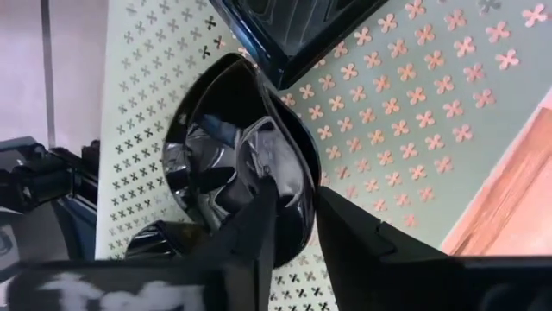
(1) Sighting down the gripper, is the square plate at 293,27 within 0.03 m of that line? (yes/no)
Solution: no
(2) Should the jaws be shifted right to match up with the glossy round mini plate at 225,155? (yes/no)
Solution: no
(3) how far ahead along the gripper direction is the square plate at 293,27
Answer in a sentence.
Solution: The forward offset of the square plate at 293,27 from the gripper's fingertips along the gripper's pointing direction is 3.8 cm.
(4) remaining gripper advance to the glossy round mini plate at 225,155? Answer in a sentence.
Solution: Depth-wise, along the approach, the glossy round mini plate at 225,155 lies in front of the fingers by 2.1 cm.
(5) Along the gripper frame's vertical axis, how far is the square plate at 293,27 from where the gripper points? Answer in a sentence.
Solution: In the gripper frame, the vertical correction needed to align with the square plate at 293,27 is 6.4 cm up.
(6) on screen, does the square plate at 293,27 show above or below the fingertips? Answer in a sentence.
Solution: In the image, the square plate at 293,27 is above the fingertips.
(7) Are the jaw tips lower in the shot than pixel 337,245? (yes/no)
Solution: No.
